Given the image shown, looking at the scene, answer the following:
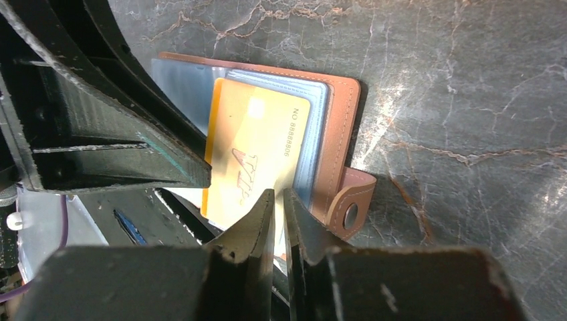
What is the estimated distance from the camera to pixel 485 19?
100 millimetres

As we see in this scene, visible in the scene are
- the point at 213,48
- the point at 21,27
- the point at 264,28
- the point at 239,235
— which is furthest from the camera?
the point at 213,48

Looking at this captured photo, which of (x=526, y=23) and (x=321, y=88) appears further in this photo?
(x=321, y=88)

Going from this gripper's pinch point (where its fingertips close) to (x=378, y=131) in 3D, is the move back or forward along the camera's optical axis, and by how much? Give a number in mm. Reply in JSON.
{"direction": "back", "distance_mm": 21}

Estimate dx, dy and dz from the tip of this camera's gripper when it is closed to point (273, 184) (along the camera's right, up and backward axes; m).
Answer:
(-0.004, 0.005, -0.004)

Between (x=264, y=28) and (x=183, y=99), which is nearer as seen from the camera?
(x=264, y=28)

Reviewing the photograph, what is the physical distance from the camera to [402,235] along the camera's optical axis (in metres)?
0.13

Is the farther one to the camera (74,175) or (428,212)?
(74,175)

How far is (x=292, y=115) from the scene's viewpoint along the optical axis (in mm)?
141

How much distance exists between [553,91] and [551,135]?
1.4 centimetres

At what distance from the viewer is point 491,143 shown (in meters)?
0.10

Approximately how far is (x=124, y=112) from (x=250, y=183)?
7.0 cm

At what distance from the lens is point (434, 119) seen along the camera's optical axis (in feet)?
0.37

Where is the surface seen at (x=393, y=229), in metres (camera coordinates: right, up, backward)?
(0.050, -0.030, -0.128)

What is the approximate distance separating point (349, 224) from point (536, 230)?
0.07m

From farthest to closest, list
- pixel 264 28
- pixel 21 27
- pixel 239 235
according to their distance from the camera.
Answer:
pixel 264 28 > pixel 21 27 > pixel 239 235

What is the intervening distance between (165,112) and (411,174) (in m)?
0.13

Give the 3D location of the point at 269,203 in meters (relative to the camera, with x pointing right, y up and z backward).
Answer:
(-0.005, -0.017, -0.118)

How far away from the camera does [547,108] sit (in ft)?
0.30

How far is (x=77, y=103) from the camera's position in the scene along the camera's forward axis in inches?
5.20

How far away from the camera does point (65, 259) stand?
0.107ft

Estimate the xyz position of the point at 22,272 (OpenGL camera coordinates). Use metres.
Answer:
(-0.631, -0.269, -0.696)

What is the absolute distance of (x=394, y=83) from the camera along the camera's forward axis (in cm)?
12.2

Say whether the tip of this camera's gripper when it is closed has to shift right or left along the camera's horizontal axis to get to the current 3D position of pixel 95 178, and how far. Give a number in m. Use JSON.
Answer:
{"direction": "left", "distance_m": 0.095}

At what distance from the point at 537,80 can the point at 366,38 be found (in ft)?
0.21

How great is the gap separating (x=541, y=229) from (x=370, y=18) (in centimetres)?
10.2

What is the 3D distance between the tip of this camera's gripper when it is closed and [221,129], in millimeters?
48
